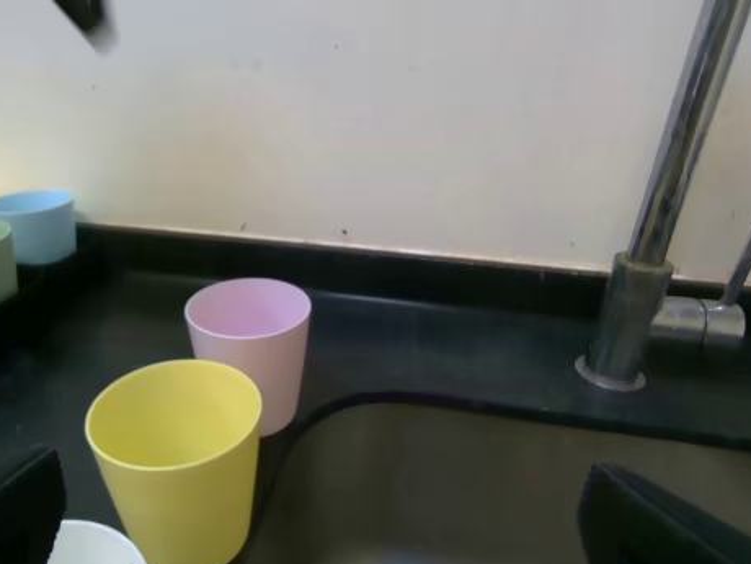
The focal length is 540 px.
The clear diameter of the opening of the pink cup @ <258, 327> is 6 cm.
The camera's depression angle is 27 deg.
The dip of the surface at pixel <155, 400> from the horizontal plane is 72 deg.
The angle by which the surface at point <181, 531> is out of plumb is 4 deg.
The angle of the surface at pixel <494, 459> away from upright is 17 deg.
